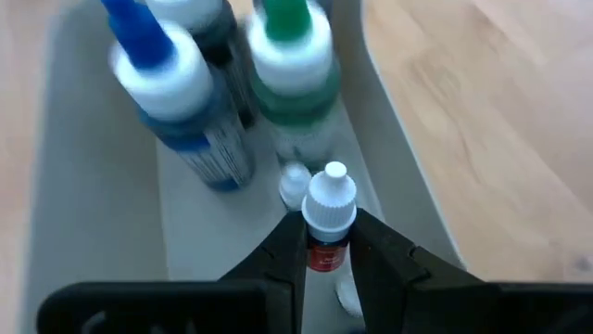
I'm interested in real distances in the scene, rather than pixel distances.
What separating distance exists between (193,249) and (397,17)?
0.213 metres

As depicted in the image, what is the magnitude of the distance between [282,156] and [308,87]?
2.10 inches

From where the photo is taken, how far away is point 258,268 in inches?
2.52

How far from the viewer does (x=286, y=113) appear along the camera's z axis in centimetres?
11.1

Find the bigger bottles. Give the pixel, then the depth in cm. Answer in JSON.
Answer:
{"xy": [176, 102], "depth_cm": 9.9}

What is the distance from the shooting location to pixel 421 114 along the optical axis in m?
0.192

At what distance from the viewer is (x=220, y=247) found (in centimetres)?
16.5

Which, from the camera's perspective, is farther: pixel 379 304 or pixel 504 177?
pixel 504 177

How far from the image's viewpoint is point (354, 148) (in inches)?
7.10

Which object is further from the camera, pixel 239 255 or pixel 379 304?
pixel 239 255

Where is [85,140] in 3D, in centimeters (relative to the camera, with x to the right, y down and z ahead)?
(-9.3, -1.2, 13.1)

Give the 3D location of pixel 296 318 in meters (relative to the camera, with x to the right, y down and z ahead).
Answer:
(0.000, 0.034, 0.068)

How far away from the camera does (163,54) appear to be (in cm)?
8.9

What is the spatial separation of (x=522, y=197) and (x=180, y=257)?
0.195 meters

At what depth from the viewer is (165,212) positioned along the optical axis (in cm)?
17.5

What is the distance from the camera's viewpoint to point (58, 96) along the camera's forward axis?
12.3 centimetres

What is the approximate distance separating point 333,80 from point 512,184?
0.443 feet

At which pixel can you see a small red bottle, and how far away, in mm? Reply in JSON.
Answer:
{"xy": [326, 223], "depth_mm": 88}

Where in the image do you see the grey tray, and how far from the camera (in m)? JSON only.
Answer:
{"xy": [93, 242], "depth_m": 0.118}

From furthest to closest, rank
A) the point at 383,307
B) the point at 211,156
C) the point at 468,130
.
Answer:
the point at 468,130 → the point at 211,156 → the point at 383,307
